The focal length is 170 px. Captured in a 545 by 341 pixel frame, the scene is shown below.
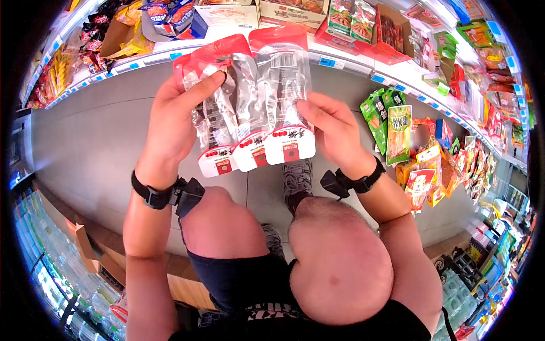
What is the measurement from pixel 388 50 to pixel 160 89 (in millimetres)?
526

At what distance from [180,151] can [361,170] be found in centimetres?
26.4

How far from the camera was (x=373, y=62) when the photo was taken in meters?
0.435

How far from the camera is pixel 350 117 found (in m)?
0.206

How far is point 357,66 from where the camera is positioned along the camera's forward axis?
1.473 feet

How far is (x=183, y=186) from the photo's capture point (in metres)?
0.228

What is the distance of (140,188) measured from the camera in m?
0.185

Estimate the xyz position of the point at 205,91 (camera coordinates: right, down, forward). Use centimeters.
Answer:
(-7.5, -8.0, 16.1)

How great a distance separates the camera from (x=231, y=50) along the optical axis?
0.537 ft

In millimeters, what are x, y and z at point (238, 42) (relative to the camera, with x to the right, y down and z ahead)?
(-45, -145, 161)

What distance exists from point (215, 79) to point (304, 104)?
109 millimetres

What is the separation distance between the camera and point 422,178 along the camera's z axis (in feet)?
1.918

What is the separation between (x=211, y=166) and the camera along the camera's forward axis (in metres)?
0.243

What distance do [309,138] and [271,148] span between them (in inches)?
2.14

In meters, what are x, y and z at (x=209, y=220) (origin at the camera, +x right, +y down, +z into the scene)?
(-0.125, 0.101, 0.301)

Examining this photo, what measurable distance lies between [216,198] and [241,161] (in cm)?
14.0

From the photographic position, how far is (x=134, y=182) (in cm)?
18.3
